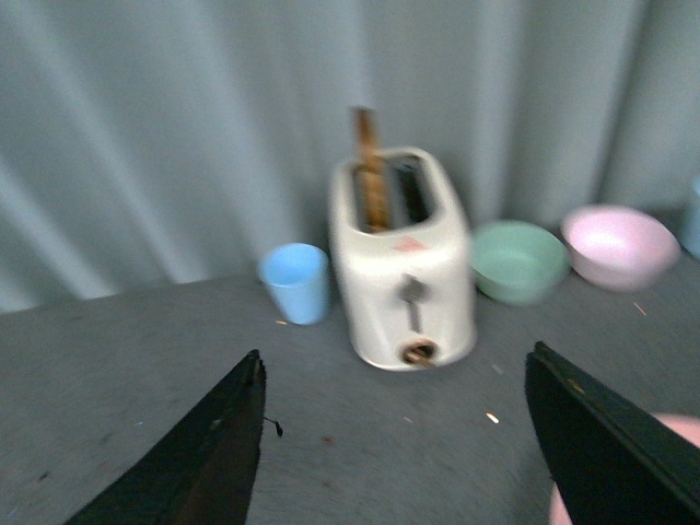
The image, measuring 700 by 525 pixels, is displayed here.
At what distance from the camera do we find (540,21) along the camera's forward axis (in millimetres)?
484

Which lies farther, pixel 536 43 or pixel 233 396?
pixel 536 43

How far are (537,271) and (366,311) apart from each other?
0.278 m

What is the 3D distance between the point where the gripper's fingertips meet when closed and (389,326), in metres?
0.345

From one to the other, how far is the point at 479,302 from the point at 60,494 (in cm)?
51.2

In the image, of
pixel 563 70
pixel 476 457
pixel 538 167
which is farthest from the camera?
pixel 538 167

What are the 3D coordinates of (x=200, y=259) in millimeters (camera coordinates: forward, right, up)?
(649, -222, 13)

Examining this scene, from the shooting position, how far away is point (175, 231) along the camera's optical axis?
0.608 metres

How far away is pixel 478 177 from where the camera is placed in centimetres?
58.4

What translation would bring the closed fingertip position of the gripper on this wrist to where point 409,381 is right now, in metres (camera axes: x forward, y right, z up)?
(0.386, 0.058, -0.104)

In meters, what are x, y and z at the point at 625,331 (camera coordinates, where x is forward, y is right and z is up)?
(0.501, 0.319, -0.073)

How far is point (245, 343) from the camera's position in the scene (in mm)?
564

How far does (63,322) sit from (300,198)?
1.322 ft

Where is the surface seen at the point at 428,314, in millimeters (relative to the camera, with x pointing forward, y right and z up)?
(430, 77, -45)

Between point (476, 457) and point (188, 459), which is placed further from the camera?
point (476, 457)

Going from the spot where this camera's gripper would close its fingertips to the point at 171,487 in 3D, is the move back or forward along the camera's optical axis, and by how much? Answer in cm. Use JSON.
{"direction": "back", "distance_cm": 4.0}

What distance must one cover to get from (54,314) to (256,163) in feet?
1.357

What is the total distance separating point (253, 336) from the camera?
573 millimetres

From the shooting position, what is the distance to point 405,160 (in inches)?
21.41

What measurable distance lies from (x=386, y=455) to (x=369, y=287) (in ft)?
0.550

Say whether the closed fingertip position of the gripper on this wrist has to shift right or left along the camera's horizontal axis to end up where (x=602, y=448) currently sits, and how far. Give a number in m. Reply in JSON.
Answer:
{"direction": "right", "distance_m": 0.035}

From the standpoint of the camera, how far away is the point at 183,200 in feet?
1.907

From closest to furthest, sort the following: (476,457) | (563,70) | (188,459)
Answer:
(188,459) → (476,457) → (563,70)

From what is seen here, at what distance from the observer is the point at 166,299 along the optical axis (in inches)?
25.80

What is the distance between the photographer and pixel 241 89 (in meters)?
0.483

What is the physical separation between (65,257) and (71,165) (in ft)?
0.477

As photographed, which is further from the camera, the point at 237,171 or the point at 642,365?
the point at 237,171
